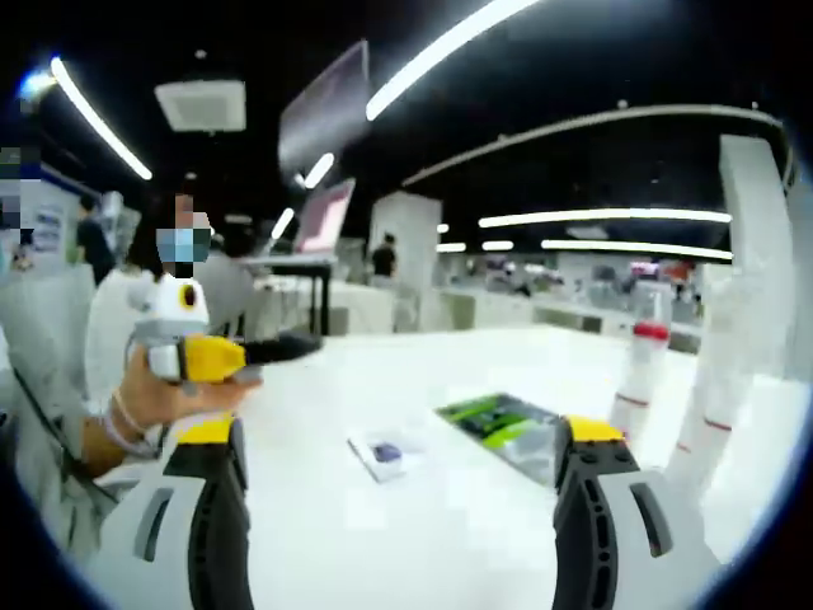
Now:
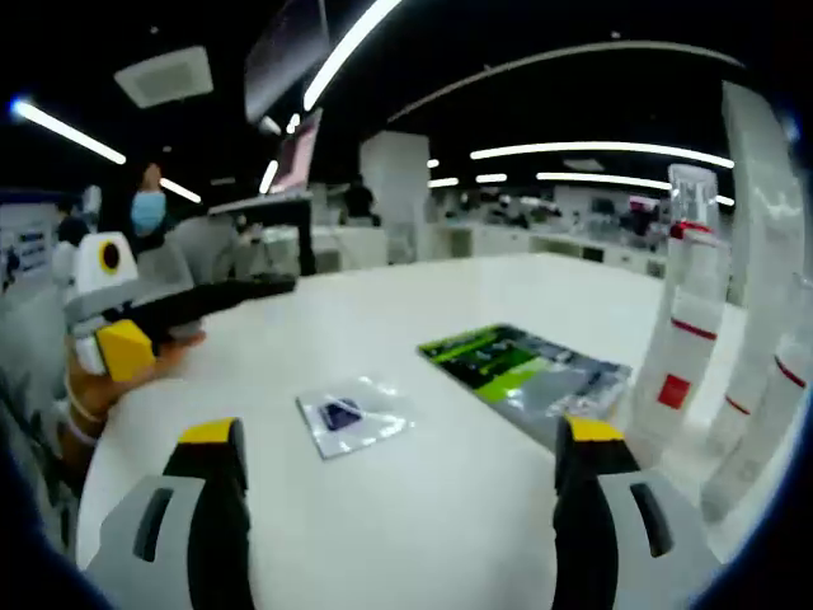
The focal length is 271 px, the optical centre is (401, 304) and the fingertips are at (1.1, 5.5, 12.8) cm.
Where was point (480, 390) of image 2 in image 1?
[484, 441]
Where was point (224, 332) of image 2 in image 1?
[268, 382]
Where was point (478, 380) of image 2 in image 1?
[483, 434]
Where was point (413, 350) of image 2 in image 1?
[431, 410]
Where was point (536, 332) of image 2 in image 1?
[529, 400]
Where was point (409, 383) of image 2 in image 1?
[430, 434]
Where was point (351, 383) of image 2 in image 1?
[385, 431]
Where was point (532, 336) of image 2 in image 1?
[526, 403]
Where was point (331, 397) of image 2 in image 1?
[371, 441]
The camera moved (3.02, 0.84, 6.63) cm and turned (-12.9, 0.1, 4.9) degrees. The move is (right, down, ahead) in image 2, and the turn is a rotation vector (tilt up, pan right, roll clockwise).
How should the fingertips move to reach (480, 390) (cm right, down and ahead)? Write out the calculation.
In image 1: (484, 441)
Lens distortion: too large to triangulate
Depth by eye ≈ 17.2 cm
Right of the camera ≈ 5.4 cm
Down from the camera ≈ 5.9 cm
From the fingertips = (right, down, depth) − fingertips = (5.4, 5.9, 17.2) − (1.1, 5.5, 12.8) = (4.3, 0.4, 4.4) cm
Is that point where the fingertips would close? no
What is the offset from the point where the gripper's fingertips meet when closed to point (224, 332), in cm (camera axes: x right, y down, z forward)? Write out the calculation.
In image 1: (268, 382)
Lens distortion: too large to triangulate
Depth by eye ≈ 26.6 cm
Right of the camera ≈ -20.8 cm
Down from the camera ≈ 3.2 cm
From the fingertips = (right, down, depth) − fingertips = (-20.8, 3.2, 26.6) − (1.1, 5.5, 12.8) = (-21.9, -2.3, 13.8) cm
Is that point where the fingertips would close? no
